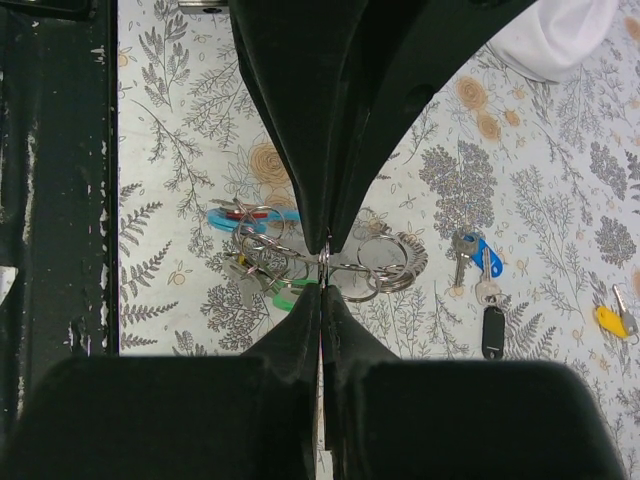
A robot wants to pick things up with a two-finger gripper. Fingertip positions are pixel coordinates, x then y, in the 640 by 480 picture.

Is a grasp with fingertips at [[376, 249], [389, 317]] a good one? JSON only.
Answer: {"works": true}

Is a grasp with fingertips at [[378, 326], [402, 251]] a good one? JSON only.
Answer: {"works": true}

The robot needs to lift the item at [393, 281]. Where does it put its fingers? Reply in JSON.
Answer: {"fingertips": [[367, 308], [376, 255]]}

